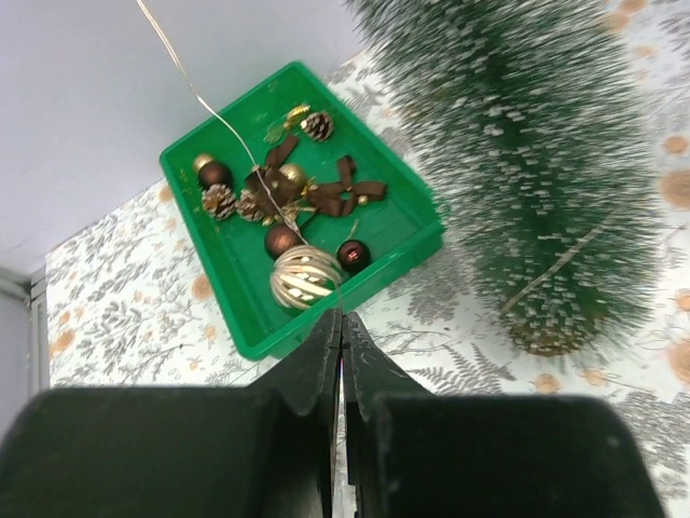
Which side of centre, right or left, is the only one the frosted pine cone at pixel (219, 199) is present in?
left

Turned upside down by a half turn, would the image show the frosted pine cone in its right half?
yes

